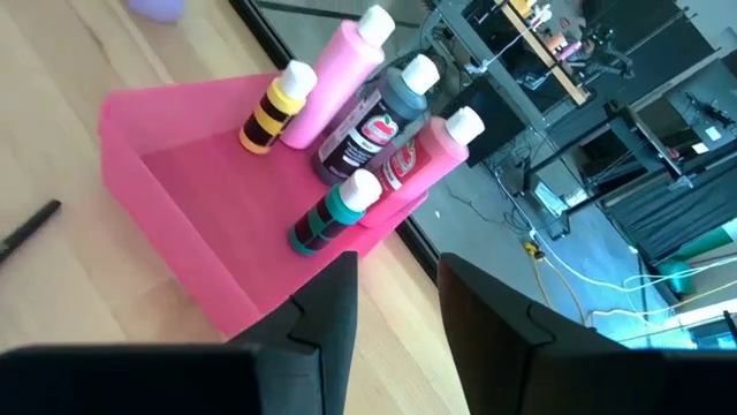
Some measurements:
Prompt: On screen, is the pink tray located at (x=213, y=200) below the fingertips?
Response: no

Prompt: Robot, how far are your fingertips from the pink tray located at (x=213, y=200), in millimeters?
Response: 252 millimeters

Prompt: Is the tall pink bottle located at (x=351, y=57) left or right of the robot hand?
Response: left

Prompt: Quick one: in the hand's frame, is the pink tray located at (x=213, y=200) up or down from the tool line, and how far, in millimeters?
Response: 52 millimeters down

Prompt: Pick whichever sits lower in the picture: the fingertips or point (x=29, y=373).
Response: point (x=29, y=373)

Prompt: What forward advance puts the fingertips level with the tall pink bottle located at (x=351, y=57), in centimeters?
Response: 25.9 centimeters

